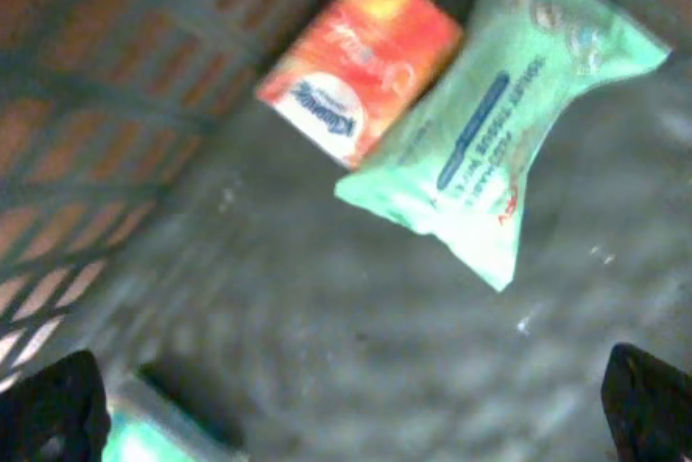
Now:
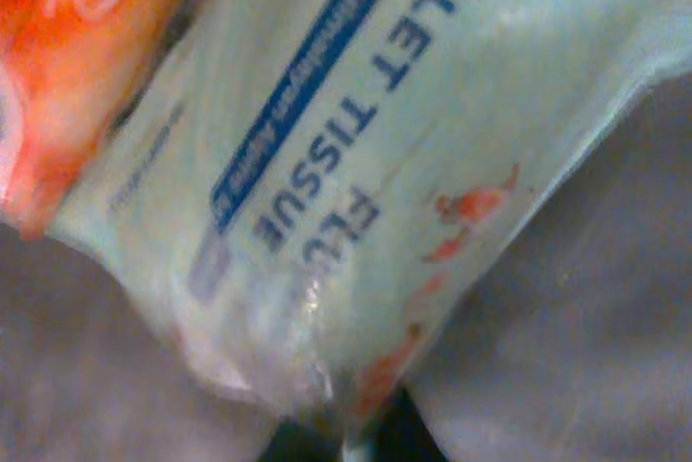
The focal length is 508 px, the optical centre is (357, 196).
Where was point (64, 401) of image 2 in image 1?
[266, 226]
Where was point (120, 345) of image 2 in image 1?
[312, 201]
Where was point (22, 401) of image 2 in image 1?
[237, 222]
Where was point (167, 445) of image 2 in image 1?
[323, 257]
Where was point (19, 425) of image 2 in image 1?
[229, 235]
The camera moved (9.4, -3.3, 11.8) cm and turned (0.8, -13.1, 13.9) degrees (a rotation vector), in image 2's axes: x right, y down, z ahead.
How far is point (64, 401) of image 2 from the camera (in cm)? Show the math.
Same point in image 1: (266, 226)
Lens distortion: small
Without the rotation = (266, 226) rotated by (-0.8, 13.1, -13.9) degrees = (393, 239)
Shift in x = 393 − 64 = 329 px
Pixels from centre = 393 − 357 = 36 px
Depth = (focal length × move right − pixels from centre × move ahead) / shift = (508 × 9.4 − 36 × 11.8) / 329 = (4775.2 − 424.8) / 329 = 4350.4 / 329 = 13.2 cm
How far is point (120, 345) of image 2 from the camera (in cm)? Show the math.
Same point in image 1: (312, 201)
Lens distortion: small
Without the rotation = (312, 201) rotated by (-0.8, 13.1, -13.9) degrees = (431, 205)
Shift in x = 431 − 120 = 311 px
Pixels from centre = 431 − 357 = 74 px
Depth = (focal length × move right − pixels from centre × move ahead) / shift = (508 × 9.4 − 74 × 11.8) / 311 = (4775.2 − 873.2) / 311 = 3902 / 311 = 12.5 cm
